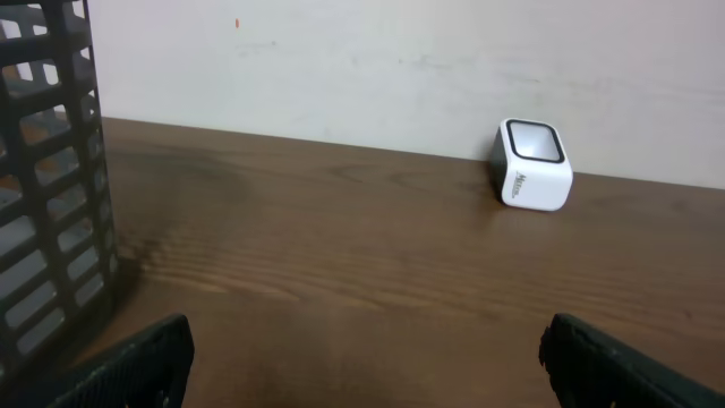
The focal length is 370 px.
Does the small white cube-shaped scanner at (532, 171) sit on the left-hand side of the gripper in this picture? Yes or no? no
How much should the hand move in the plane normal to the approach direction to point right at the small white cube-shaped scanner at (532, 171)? Go 21.6 cm right and 9.8 cm down.
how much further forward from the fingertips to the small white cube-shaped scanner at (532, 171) 37.5 cm in the pointing direction.
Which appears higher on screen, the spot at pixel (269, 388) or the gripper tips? In the image, the gripper tips appear higher than the spot at pixel (269, 388).
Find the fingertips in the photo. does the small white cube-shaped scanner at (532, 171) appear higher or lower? In the photo, the small white cube-shaped scanner at (532, 171) appears higher than the fingertips.
